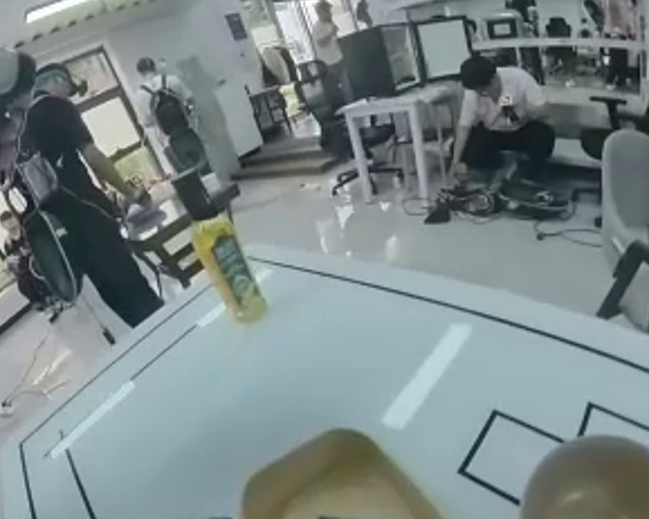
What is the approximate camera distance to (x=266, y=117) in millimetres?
5504

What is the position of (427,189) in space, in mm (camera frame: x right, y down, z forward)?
(724, -501, 2453)

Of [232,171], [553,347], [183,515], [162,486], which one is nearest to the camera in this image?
[183,515]

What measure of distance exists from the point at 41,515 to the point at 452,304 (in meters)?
0.543

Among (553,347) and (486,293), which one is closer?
(553,347)

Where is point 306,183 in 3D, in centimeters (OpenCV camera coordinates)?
(-18.5, -83.2, 377.6)

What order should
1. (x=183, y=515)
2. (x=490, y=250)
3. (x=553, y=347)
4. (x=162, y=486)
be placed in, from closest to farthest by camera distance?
(x=183, y=515) → (x=162, y=486) → (x=553, y=347) → (x=490, y=250)

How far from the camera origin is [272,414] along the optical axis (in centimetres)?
30.8

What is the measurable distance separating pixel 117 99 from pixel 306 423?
17.891 ft

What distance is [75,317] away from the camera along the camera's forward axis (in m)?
2.671

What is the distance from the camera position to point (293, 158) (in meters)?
4.444

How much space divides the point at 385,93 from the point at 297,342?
2.370 metres

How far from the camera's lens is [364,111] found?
2.411 m

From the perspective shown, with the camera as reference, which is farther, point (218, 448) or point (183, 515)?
point (218, 448)

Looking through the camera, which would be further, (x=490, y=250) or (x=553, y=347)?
(x=490, y=250)

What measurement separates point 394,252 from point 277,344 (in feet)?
5.864

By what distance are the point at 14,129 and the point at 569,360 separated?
1.542ft

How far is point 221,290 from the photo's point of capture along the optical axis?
0.430 meters

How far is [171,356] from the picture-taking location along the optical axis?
433 mm

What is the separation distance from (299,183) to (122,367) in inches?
140.13

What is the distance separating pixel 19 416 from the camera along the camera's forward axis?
5.340ft

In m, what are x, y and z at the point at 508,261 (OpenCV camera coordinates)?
(0.984, -0.022, 1.777)

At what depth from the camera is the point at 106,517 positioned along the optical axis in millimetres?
225
